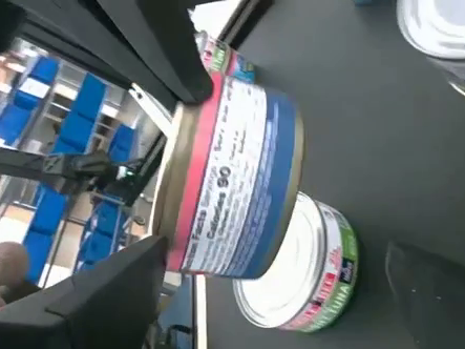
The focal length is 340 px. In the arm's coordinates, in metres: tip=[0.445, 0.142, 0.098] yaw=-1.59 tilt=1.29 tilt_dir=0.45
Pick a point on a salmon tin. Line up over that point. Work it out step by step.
Salmon tin: pixel (235, 179)
Going straight down, the gripper lands at: (454, 308)
Gap right in the image ≈ 0.006 m, ignoring height (the point only appears left of the landing spot because of the viewpoint)
Gap up in the image ≈ 0.016 m
Image right, in the arm's axes = (cos(yaw), sin(yaw)) = (cos(-1.59), sin(-1.59)) = (-0.019, -1.000)
Image up, in the arm's axes = (-sin(yaw), cos(yaw)) = (1.000, -0.019)
Move = gap right × image right + gap up × image up = 0.006 × (-0.019, -1.000) + 0.016 × (1.000, -0.019) = (0.016, -0.006) m
Target = tip + move = (0.445, 0.142) + (0.016, -0.006) = (0.461, 0.136) m
Length of the move = √(0.016² + (-0.006)²) = 0.017 m
Lined up to begin with (within 0.02 m)? 0.017 < 0.02, so yes
